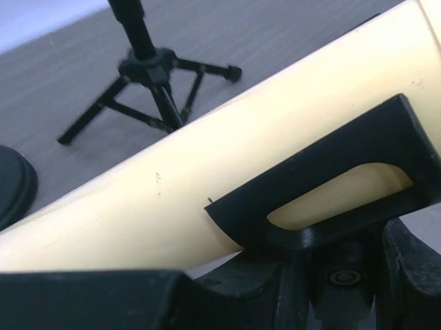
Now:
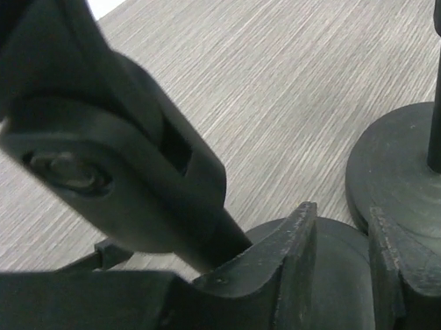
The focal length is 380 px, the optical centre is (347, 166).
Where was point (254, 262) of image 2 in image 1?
on the gripper
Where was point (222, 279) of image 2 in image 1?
on the gripper
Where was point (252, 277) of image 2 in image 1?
on the gripper
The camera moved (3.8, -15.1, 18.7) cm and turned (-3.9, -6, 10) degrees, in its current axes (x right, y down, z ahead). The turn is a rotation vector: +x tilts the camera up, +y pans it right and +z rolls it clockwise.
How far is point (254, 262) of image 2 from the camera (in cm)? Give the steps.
Match in image 1: it moves with the camera, so can't triangulate
Depth ≈ 8.6 cm
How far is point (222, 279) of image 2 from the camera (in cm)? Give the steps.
Match in image 1: it moves with the camera, so can't triangulate
Depth ≈ 7.4 cm
